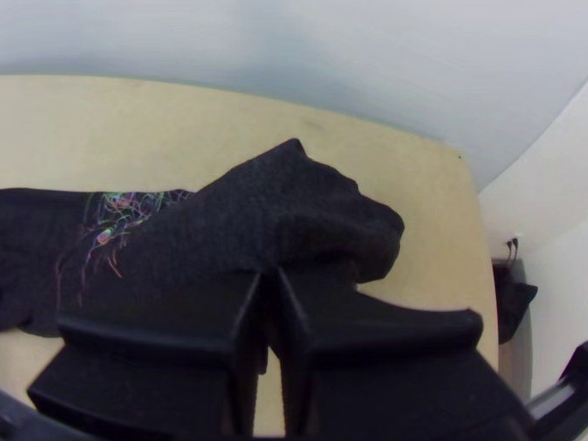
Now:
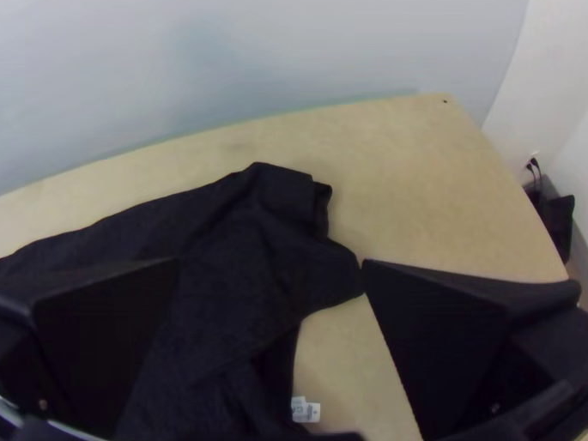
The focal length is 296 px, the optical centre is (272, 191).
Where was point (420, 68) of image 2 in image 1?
[452, 126]
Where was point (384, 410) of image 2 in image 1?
hidden
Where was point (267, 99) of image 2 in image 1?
[338, 99]
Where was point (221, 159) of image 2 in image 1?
[299, 128]
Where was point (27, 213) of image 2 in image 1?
[121, 101]
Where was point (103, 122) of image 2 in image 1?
[212, 60]
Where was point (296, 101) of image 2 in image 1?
[356, 110]
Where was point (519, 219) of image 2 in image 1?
[475, 256]
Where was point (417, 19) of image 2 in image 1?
[466, 92]
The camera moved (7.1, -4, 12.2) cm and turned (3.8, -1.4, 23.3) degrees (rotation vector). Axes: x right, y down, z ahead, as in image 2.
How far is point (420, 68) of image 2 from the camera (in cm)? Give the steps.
In image 1: (452, 126)
Lens distortion: too large to triangulate
Depth: about 42.2 cm
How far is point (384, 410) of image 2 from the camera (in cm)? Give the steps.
In image 1: hidden, so can't triangulate
Depth: about 16.3 cm
